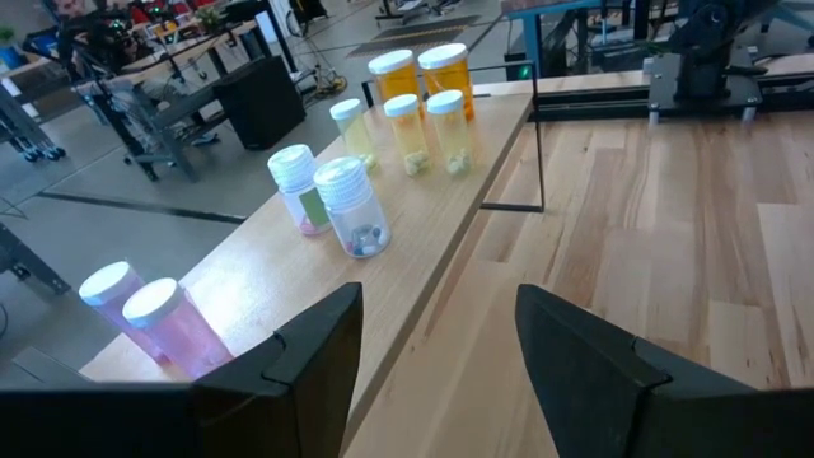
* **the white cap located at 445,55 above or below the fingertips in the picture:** above
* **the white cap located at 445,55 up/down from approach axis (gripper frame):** up: 7.9 cm
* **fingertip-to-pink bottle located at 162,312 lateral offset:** left: 12.3 cm
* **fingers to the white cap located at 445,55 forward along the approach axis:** 30.4 cm
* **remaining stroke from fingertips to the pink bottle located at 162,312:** 6.6 cm
